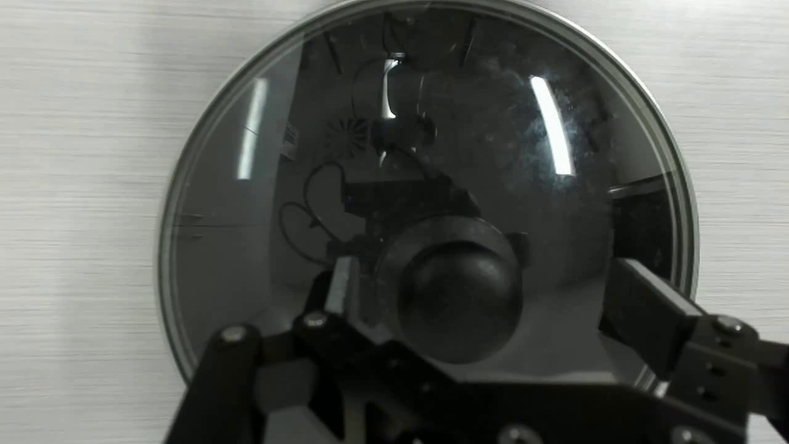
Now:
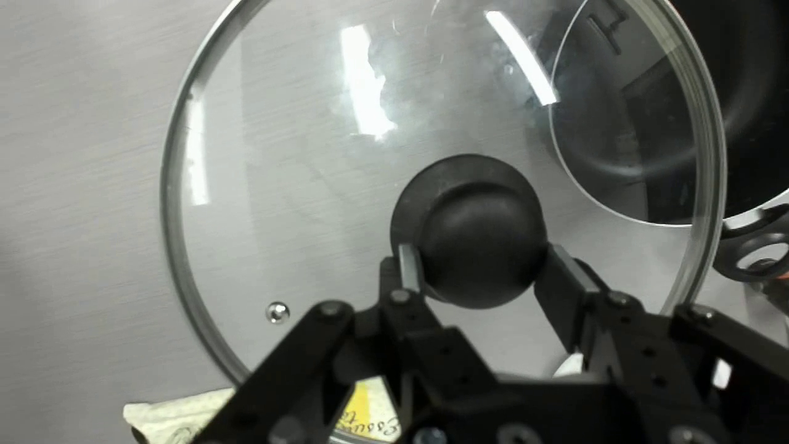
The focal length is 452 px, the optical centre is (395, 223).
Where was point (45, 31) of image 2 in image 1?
out of view
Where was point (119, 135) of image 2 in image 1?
out of view
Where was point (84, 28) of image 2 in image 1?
out of view
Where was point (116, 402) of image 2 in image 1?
out of view
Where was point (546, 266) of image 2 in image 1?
on the gripper
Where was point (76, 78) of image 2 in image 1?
out of view
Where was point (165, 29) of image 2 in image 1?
out of view
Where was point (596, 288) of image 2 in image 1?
on the gripper
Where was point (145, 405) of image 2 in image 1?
out of view
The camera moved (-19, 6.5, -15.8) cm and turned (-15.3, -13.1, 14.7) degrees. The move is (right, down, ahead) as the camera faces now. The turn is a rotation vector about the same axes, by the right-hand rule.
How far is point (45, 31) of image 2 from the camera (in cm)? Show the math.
In image 1: out of view, so can't triangulate
Estimated depth: about 48.3 cm
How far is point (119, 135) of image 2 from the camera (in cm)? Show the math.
In image 1: out of view, so can't triangulate
Estimated depth: about 52.3 cm
